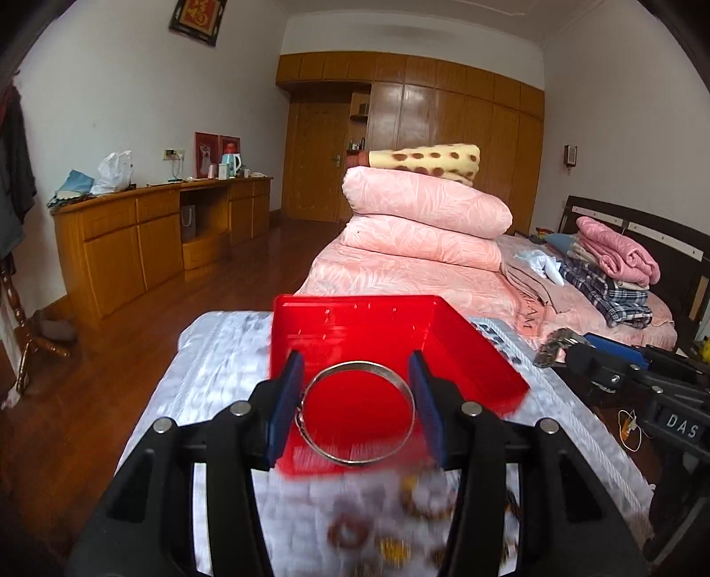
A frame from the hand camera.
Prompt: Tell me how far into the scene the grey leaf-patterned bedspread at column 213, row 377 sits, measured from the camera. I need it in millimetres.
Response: Its depth is about 282 millimetres.

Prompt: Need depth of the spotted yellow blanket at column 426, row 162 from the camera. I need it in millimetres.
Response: It's about 916 millimetres away.

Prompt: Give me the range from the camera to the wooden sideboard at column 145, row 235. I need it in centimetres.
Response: Looks like 119 centimetres.

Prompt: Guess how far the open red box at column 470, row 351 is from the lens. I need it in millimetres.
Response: 328 millimetres or so.

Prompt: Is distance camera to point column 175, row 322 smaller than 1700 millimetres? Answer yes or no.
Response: Yes

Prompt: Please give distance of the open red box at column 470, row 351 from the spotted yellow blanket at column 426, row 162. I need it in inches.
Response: Straight line: 32 inches.

